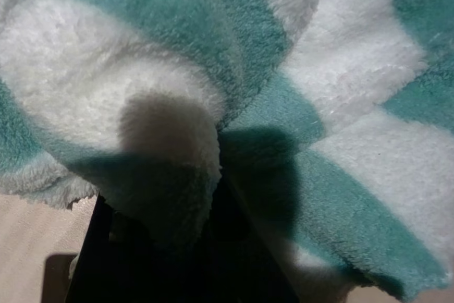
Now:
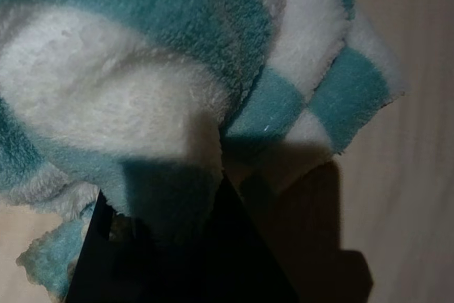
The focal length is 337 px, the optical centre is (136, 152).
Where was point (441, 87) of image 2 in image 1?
out of view
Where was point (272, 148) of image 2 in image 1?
moved
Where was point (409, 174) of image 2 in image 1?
out of view
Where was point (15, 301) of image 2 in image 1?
out of view
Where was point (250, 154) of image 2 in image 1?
moved
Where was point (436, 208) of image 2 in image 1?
out of view
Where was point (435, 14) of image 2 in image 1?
out of view
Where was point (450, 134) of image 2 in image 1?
out of view
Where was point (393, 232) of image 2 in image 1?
out of view
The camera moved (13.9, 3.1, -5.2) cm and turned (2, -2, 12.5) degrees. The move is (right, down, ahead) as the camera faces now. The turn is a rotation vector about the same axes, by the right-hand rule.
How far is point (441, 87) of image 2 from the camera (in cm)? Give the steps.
In image 1: out of view, so can't triangulate
Estimated depth ≈ 11.7 cm
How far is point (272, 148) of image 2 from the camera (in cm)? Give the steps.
In image 1: it moved, so can't triangulate
Estimated depth ≈ 11.4 cm
